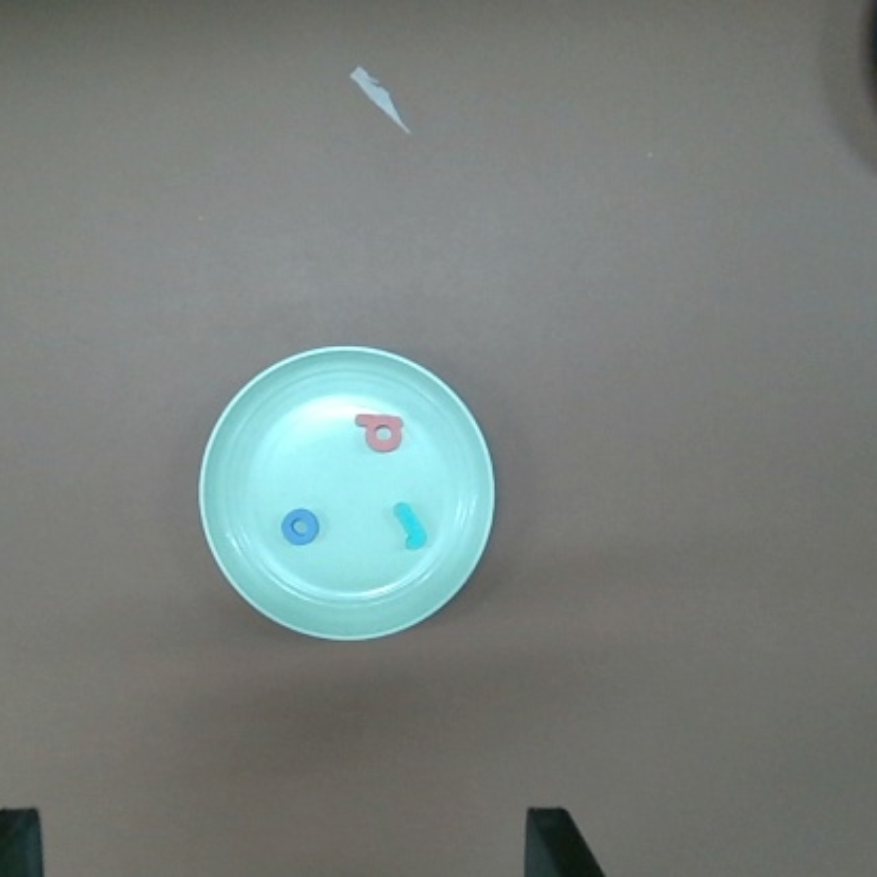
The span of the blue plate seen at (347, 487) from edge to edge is 19.7 cm.
